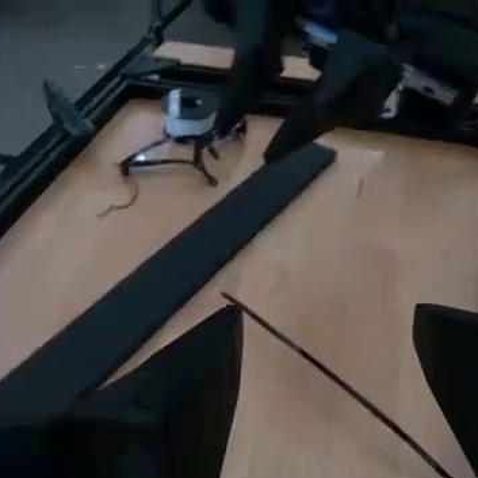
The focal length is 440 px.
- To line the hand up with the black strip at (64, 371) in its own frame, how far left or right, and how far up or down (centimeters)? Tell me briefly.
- Go 16.2 centimeters to the left and 12.0 centimeters down.
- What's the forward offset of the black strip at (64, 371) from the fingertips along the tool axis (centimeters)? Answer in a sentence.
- The forward offset of the black strip at (64, 371) from the gripper's fingertips along the tool axis is 14.5 centimeters.
